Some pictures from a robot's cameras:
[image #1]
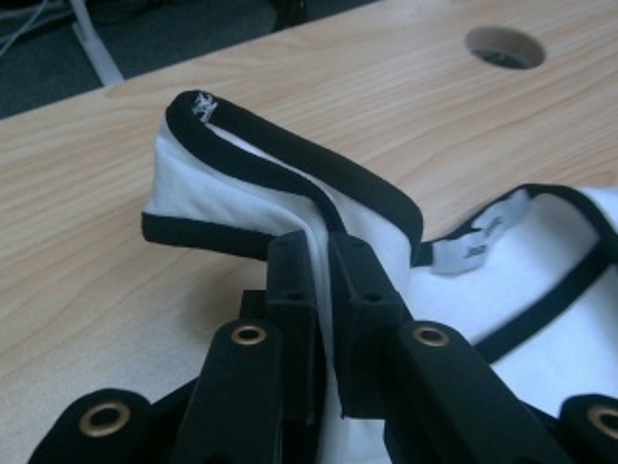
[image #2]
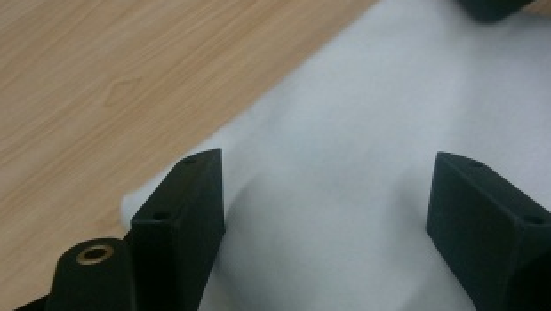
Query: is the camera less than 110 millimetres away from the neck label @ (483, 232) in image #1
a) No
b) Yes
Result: a
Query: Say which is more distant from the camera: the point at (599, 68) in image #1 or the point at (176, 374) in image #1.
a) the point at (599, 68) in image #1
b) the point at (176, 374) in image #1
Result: a
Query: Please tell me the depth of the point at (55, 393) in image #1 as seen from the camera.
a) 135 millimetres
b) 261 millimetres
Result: a
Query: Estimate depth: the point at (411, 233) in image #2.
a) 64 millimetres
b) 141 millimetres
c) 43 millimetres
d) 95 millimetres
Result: d
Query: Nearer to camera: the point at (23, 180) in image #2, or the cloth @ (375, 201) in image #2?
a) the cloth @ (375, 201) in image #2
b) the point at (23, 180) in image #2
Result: a
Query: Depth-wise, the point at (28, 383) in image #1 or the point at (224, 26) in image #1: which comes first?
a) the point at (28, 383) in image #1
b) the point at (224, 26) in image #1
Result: a
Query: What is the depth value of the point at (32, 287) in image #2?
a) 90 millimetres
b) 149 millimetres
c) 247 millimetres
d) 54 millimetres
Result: b
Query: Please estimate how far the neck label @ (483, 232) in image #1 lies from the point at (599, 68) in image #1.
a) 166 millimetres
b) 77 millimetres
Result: a
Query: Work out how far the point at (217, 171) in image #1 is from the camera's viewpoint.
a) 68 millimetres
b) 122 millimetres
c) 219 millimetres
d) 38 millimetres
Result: b
